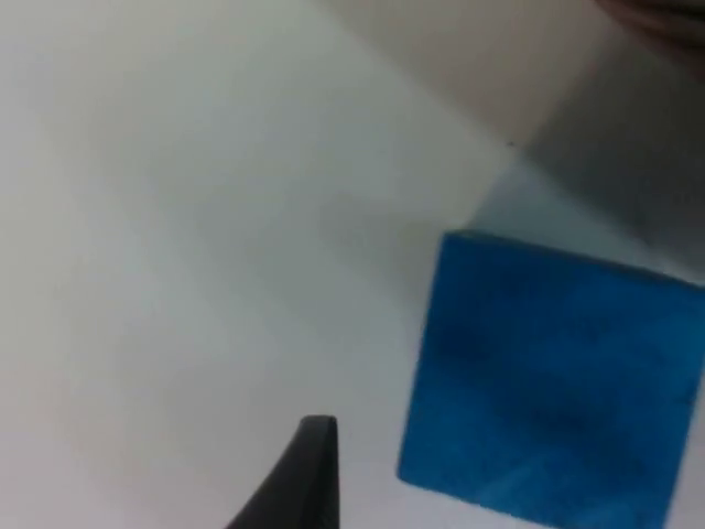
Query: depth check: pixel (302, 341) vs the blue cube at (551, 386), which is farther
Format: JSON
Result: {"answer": "pixel (302, 341)"}
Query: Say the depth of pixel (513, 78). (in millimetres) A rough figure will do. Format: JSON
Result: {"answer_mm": 168}
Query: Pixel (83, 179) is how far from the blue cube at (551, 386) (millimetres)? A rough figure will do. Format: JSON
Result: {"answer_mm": 147}
